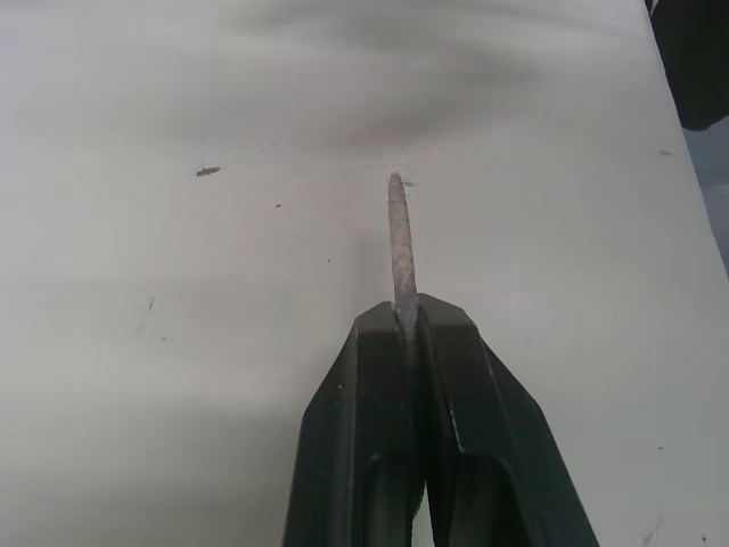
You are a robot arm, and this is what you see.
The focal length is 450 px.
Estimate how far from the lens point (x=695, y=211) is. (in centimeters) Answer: about 14.3 centimetres
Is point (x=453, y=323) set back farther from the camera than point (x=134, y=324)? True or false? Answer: false
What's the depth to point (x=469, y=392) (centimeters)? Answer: about 6.4 centimetres
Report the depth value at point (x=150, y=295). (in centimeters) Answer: about 12.0 centimetres
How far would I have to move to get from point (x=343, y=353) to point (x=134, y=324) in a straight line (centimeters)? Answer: about 6.9 centimetres
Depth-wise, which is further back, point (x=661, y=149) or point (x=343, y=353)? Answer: point (x=661, y=149)
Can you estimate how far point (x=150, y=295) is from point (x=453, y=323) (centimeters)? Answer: about 8.5 centimetres
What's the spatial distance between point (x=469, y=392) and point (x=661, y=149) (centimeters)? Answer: about 14.3 centimetres
